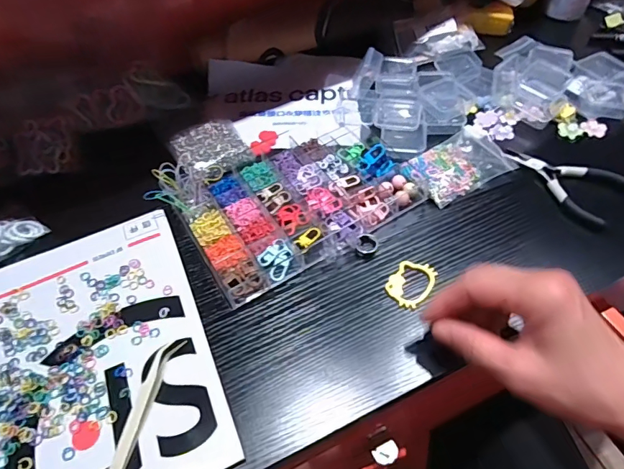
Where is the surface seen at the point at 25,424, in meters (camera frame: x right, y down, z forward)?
(-0.204, 0.136, 0.315)

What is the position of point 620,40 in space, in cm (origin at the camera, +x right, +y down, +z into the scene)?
(37.8, -23.8, 54.2)

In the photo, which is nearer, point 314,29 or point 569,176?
point 569,176

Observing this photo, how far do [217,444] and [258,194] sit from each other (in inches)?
8.84

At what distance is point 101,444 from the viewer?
304mm

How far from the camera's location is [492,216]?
40.4 centimetres

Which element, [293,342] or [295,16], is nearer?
[293,342]

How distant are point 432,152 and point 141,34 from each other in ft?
1.148

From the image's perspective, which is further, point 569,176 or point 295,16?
point 295,16

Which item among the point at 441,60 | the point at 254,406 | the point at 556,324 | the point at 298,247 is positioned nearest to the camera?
the point at 556,324

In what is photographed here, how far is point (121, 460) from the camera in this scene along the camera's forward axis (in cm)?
29.6

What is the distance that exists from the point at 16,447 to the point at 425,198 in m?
0.378

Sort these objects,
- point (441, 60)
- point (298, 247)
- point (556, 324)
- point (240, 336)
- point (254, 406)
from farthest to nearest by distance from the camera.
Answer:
1. point (441, 60)
2. point (298, 247)
3. point (240, 336)
4. point (254, 406)
5. point (556, 324)

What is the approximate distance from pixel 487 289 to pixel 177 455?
0.757 feet

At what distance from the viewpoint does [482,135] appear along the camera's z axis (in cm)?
45.8

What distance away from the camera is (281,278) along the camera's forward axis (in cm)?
37.5

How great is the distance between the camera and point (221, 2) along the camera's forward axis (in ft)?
1.718

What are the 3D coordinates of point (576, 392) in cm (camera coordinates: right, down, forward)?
(14.8, 8.8, 24.6)

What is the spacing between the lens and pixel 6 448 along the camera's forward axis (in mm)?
305

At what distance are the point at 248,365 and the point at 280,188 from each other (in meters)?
0.177

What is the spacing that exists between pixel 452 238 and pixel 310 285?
13.5 cm

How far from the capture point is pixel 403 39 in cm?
55.0

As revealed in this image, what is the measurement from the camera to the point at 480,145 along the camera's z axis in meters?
0.451
